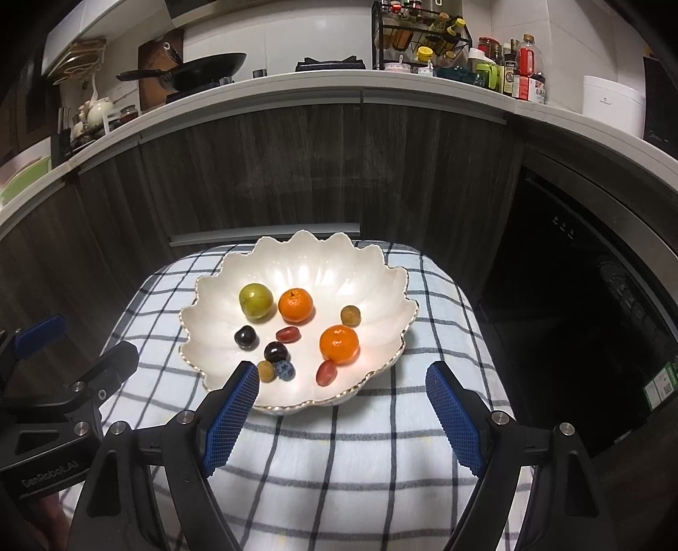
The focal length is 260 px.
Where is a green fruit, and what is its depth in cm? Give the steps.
Location: (256, 300)
Endpoints: (250, 283), (263, 320)
Size in the image = √((263 − 250)² + (320 − 283)²) = 39 px
Physical size ≈ 5.3 cm
Distance from the camera = focal length × physical size / size in the image = 260 × 5.3 / 39 = 35.3 cm
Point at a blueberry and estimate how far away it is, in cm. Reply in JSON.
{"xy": [283, 369], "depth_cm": 27.8}
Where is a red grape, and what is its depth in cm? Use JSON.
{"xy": [288, 334], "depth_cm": 31.7}
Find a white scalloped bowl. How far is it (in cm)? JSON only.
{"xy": [322, 259], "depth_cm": 40.2}
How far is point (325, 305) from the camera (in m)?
0.372
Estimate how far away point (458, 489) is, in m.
0.176
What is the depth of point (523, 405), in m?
0.509
